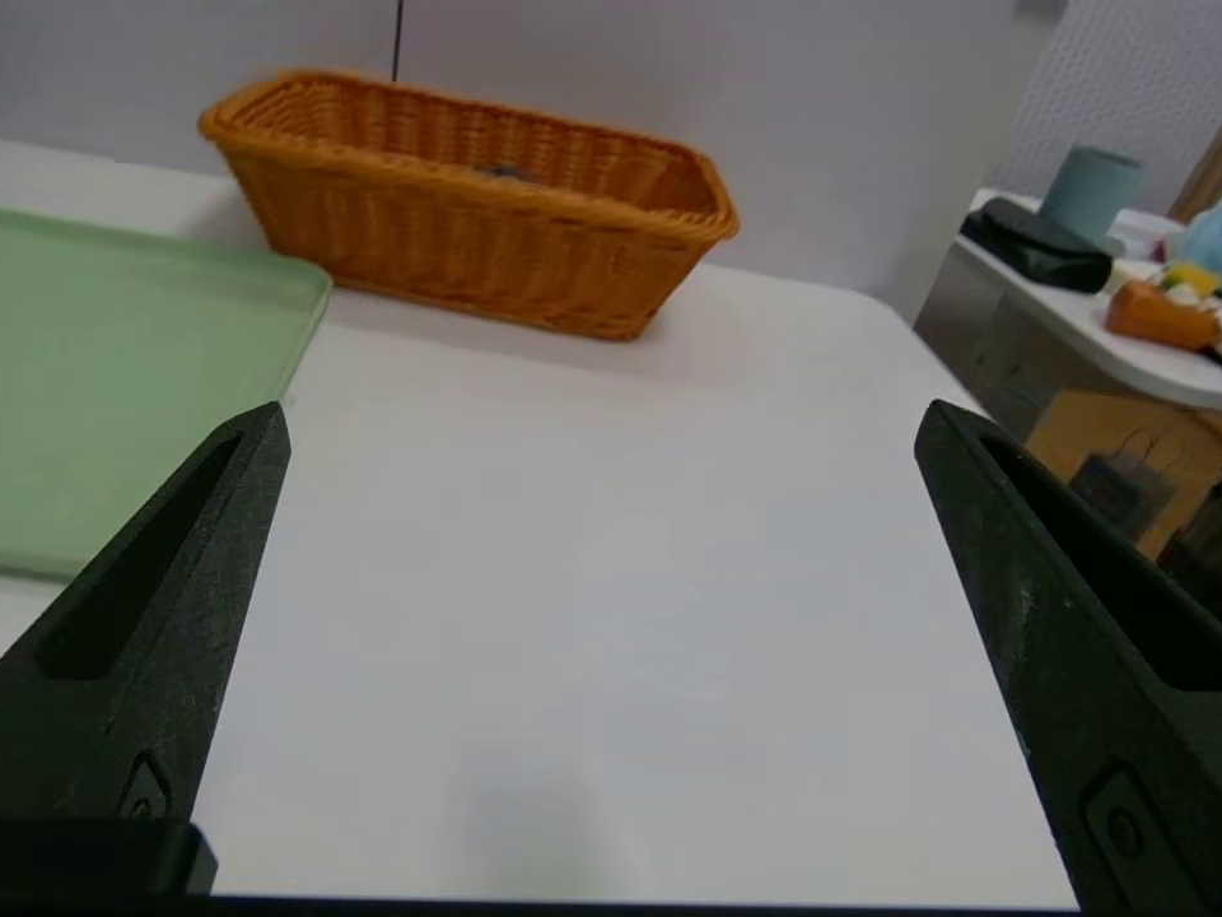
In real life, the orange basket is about 25.8 centimetres long.
